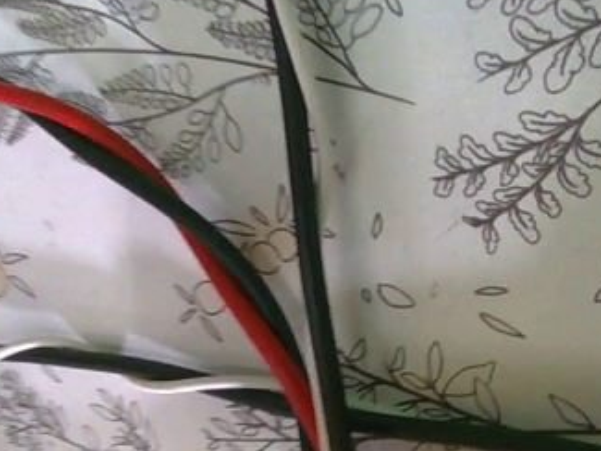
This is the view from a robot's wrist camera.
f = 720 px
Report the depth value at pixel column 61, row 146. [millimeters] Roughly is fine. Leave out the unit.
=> 121
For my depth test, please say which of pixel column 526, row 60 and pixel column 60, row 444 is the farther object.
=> pixel column 60, row 444
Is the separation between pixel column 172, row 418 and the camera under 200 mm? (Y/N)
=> Y.
